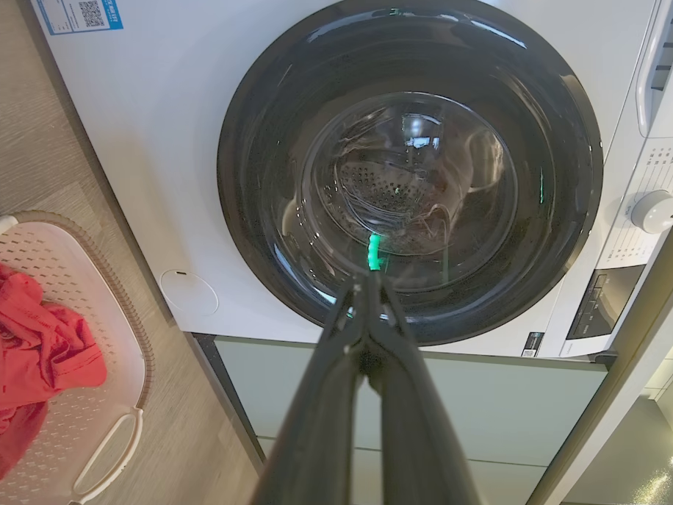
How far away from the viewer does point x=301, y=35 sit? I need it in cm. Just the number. 36.3
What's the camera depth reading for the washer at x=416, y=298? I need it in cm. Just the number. 56.3
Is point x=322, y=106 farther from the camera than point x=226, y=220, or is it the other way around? point x=226, y=220
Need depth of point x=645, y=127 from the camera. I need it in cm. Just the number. 34.8
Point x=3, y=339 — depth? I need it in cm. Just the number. 41.5
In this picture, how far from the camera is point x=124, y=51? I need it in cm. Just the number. 45.0
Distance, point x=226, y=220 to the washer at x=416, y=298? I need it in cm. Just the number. 30.5
